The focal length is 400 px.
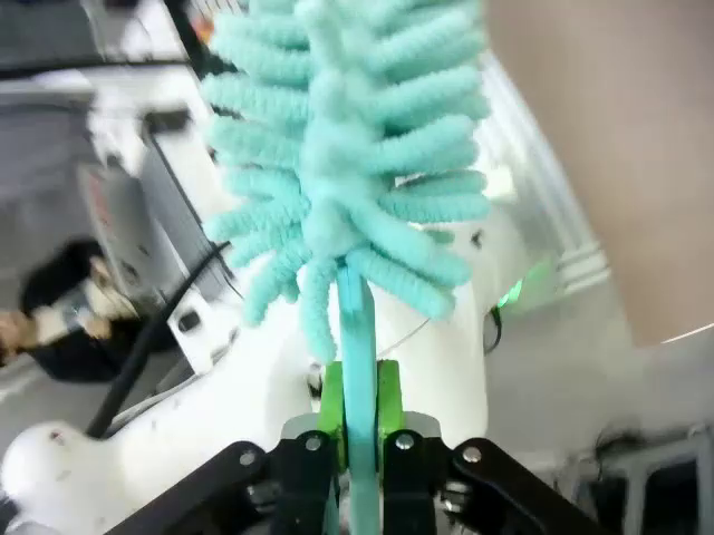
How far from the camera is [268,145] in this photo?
9.5cm

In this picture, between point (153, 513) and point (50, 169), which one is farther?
point (50, 169)

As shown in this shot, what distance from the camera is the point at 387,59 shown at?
0.281 feet

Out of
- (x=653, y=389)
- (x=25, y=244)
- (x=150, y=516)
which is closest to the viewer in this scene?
(x=150, y=516)

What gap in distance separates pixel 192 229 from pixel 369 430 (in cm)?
85.3

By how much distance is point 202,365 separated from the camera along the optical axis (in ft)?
3.489

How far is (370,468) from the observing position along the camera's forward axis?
0.377 feet

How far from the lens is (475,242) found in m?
0.447

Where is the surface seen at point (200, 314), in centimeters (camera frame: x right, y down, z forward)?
(-39.9, 10.2, 97.2)

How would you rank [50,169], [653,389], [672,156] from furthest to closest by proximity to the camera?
1. [50,169]
2. [653,389]
3. [672,156]

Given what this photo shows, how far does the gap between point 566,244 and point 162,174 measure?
0.871 metres

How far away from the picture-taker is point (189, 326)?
3.343 ft

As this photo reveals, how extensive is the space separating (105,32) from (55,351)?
3009mm

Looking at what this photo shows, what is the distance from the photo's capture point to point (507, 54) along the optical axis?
15.34 inches

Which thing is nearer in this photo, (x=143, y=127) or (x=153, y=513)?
(x=153, y=513)

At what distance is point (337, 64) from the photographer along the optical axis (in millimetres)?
83

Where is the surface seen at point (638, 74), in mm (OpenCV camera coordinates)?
(295, -211, 312)

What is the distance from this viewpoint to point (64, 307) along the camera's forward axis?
4.020 ft

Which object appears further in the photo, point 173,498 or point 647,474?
point 647,474

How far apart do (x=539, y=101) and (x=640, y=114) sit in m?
0.117

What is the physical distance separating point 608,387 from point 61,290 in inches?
76.96

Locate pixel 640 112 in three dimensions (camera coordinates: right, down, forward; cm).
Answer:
(29.7, -17.1, 32.5)

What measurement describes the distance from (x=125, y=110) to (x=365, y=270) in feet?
3.681
